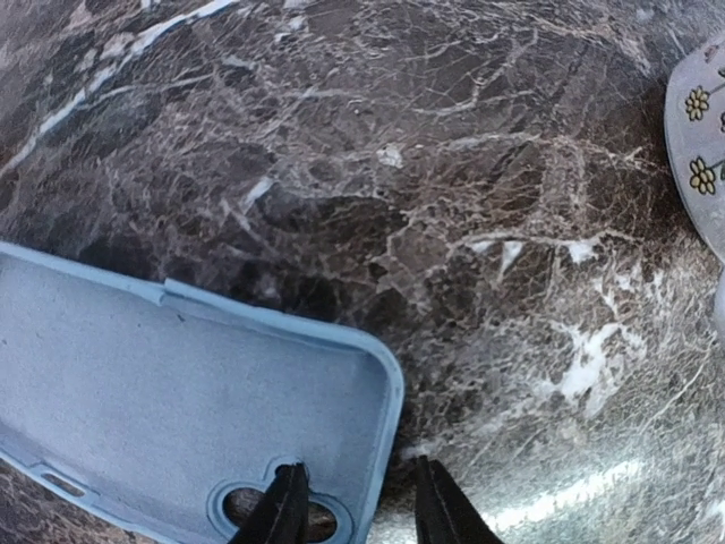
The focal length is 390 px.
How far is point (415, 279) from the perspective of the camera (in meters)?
0.100

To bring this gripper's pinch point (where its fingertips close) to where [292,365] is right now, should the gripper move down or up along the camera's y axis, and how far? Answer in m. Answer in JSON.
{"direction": "up", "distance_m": 0.031}

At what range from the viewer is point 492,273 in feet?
0.326

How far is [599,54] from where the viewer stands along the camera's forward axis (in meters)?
0.101

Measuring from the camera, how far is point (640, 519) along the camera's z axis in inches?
3.72

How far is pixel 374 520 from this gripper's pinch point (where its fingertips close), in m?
0.019

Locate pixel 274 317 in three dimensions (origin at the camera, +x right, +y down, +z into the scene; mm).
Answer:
(-20, 11, 95)

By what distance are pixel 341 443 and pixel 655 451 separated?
10.8 centimetres

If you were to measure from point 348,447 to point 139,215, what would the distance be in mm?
89

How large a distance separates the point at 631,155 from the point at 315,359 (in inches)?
4.57

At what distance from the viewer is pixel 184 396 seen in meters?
0.096

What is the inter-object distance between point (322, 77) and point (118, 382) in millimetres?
107

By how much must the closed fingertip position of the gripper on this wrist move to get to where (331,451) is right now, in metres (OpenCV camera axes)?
(-0.008, -0.006, 0.005)

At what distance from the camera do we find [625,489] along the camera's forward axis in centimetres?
9.5

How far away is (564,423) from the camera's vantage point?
9.7cm

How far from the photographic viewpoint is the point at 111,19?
0.106m

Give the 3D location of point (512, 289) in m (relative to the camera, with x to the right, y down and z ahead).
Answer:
(0.043, 0.004, 0.099)

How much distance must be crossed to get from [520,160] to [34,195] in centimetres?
16.1

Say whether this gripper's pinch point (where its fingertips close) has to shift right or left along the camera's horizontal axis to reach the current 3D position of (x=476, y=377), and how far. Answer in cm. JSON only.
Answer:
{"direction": "right", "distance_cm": 3.1}

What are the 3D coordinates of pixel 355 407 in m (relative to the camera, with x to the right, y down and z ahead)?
(0.000, 0.035, 0.097)

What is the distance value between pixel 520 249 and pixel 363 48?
0.243 feet

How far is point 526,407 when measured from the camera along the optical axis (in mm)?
98
